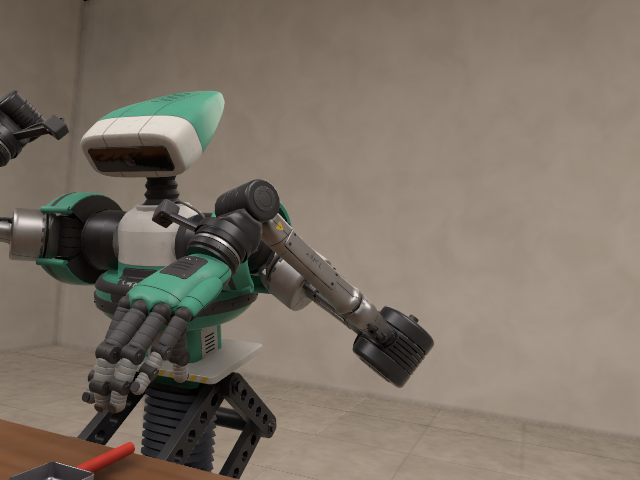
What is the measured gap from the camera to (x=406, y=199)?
4.207 metres

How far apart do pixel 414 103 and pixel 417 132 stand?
0.802 feet

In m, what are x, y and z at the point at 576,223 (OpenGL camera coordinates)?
(1.846, 0.119, -3.721)

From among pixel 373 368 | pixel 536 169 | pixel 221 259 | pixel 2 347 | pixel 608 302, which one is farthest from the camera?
pixel 2 347

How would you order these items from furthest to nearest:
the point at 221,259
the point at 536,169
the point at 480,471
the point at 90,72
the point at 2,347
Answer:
1. the point at 90,72
2. the point at 2,347
3. the point at 536,169
4. the point at 480,471
5. the point at 221,259

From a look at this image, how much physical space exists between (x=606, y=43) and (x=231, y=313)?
386.5 cm

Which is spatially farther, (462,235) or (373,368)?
(462,235)

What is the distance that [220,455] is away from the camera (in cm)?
279.1

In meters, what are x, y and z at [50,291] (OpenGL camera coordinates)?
(-2.857, -0.546, -5.482)

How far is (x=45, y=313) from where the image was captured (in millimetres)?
5437

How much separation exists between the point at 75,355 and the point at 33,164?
197.2 centimetres

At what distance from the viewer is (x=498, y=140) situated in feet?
12.999

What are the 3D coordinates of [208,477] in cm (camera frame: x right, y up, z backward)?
(-13.8, -29.4, -64.0)

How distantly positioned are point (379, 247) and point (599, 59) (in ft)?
6.942

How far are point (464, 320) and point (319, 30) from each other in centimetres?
279.5

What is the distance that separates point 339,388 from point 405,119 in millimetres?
2298

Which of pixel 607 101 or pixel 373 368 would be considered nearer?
pixel 373 368

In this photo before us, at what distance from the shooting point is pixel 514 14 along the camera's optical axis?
397.5 centimetres

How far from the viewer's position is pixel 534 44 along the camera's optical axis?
390.6 cm

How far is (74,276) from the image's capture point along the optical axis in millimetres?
1017

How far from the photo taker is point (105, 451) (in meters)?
0.702

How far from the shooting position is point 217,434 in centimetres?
311.6

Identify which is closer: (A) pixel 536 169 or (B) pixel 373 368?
(B) pixel 373 368
